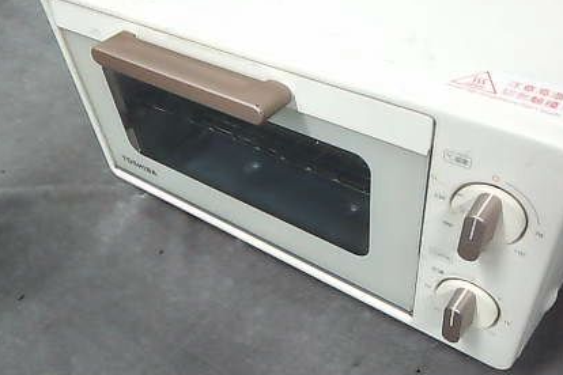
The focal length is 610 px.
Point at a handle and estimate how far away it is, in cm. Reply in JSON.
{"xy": [246, 98], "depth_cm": 33.0}
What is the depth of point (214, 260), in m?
0.507
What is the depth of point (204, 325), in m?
0.466
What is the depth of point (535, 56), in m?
0.292
